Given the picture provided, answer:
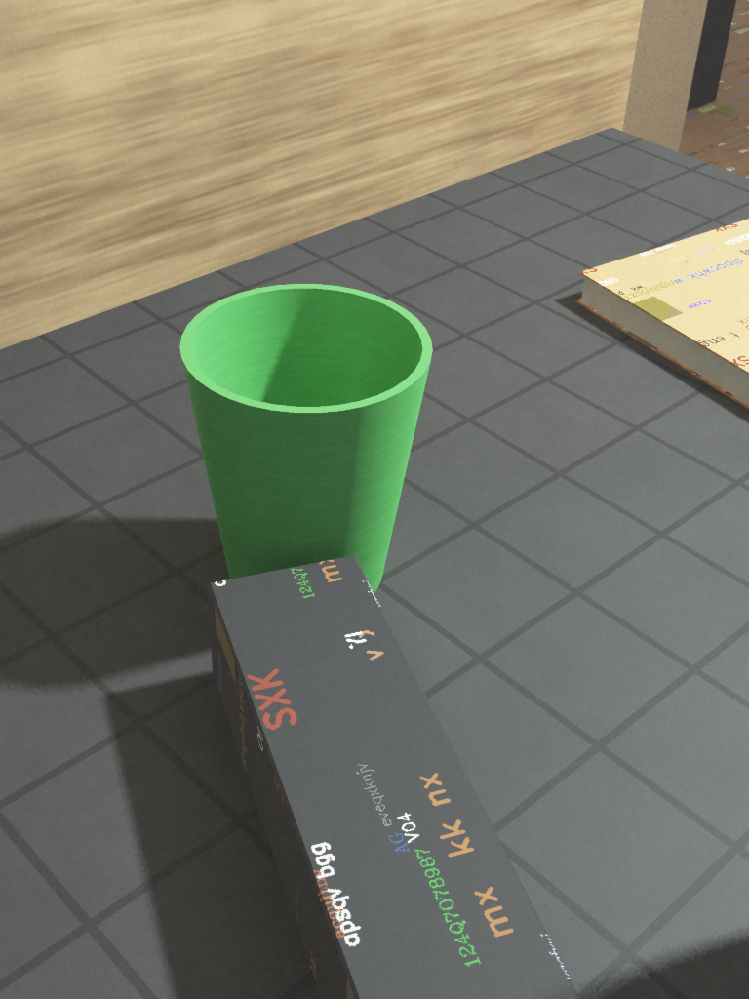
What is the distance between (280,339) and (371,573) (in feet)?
0.271

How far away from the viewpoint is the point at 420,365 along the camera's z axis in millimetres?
366

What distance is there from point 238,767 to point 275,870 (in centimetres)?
3.7

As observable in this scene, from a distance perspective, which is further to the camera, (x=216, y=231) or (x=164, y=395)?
(x=216, y=231)

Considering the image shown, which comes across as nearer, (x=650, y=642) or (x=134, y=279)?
(x=650, y=642)

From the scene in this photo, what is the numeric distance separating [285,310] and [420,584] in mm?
103

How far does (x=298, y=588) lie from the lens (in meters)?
0.362

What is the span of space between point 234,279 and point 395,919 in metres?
0.382

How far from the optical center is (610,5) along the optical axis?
71.4cm

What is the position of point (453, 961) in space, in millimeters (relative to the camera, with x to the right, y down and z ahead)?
(17, 100, 268)

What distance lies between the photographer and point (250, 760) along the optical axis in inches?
13.52

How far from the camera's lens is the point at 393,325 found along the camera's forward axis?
1.296 feet

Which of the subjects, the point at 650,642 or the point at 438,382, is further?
the point at 438,382

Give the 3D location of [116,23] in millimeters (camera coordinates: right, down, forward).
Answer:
(-104, -192, 500)

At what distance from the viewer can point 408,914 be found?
0.909ft

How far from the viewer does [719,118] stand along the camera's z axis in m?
2.598

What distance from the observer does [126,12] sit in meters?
0.501
